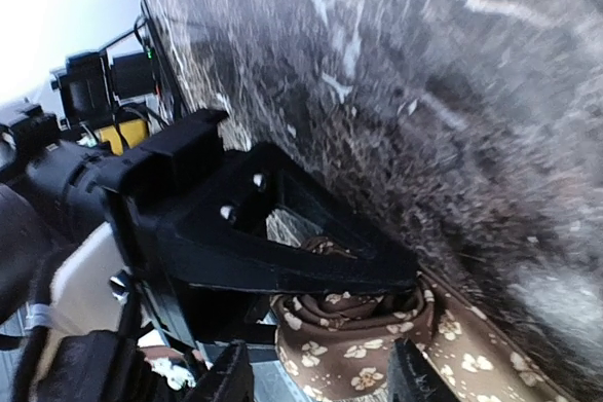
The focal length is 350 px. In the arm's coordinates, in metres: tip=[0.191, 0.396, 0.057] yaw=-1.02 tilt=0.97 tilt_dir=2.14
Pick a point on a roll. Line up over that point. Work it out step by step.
Roll: at (354, 341)
Spot straight below the gripper: (405, 305)
Offset right in the image ≈ 0.000 m
Offset up in the image ≈ -0.004 m
Image right, in the arm's axes = (cos(yaw), sin(yaw)) = (cos(-1.02), sin(-1.02)) = (0.523, -0.852)
Image up, in the arm's axes = (-sin(yaw), cos(yaw)) = (0.852, 0.523)
Move = offset right × image right + offset up × image up = 0.000 × (0.523, -0.852) + (-0.004) × (0.852, 0.523) = (-0.003, -0.002) m
Target = tip + move = (0.191, 0.396) + (-0.003, -0.002) = (0.188, 0.394) m
Distance to move = √((-0.003)² + (-0.002)²) = 0.004 m
Lined up already (within 0.02 m)? 0.004 < 0.02, so yes
